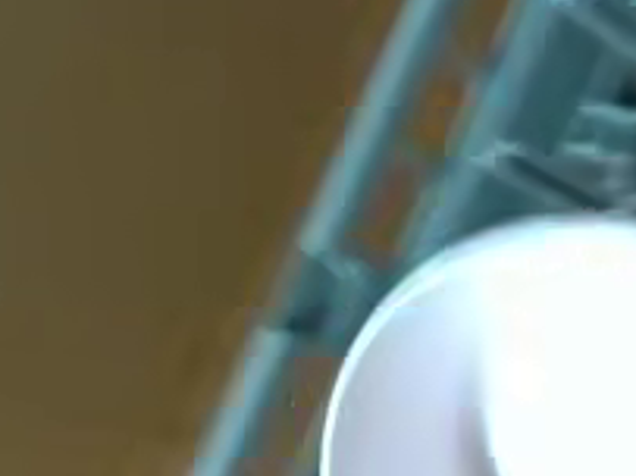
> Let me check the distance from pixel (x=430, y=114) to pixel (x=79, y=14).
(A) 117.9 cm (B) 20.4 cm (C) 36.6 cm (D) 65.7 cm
B
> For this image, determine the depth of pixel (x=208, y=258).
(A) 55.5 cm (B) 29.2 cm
A
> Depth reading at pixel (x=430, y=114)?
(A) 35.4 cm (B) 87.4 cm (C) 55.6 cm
A
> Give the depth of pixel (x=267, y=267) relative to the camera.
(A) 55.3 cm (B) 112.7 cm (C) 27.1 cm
A
